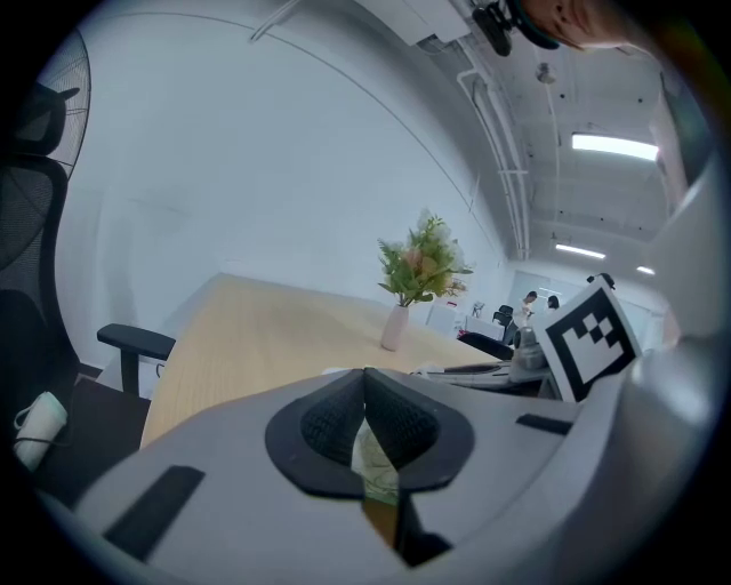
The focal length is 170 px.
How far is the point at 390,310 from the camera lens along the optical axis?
1.035 metres

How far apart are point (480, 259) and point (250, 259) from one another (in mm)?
2996

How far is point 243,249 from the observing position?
686 millimetres

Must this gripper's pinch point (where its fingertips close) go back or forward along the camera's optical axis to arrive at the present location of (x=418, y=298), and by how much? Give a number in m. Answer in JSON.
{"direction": "forward", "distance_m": 0.312}

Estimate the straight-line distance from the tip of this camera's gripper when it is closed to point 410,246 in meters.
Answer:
0.328

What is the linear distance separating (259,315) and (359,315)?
15.86 inches

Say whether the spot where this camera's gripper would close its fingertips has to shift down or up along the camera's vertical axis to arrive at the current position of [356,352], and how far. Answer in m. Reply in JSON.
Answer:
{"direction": "down", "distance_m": 0.095}

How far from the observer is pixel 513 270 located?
4.089 m

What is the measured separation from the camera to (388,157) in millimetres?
1010

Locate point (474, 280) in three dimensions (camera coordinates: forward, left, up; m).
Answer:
(2.498, -1.760, 0.140)

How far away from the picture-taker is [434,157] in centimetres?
128.9

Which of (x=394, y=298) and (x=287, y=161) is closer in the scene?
(x=287, y=161)

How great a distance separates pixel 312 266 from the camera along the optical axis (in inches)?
35.91

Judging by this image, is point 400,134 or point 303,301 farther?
point 400,134

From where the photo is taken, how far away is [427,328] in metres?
0.856

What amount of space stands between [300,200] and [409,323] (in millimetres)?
833

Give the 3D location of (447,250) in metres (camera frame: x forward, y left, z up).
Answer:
(0.344, -0.176, 0.083)

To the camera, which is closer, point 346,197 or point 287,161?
point 287,161

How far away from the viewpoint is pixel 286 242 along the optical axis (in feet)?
2.616

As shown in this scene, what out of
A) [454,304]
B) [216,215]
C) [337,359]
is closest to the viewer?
[337,359]

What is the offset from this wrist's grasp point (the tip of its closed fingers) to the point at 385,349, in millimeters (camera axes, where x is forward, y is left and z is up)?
(346, -48, -111)

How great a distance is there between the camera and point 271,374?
0.223m

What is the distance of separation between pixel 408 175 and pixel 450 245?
1125 mm

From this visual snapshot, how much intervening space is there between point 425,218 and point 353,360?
32.4 cm

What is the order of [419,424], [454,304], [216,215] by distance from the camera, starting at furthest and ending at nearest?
[454,304] > [216,215] > [419,424]

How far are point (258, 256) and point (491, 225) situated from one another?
343.8cm

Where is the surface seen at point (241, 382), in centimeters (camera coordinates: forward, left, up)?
(18.3, 16.4, -12.4)
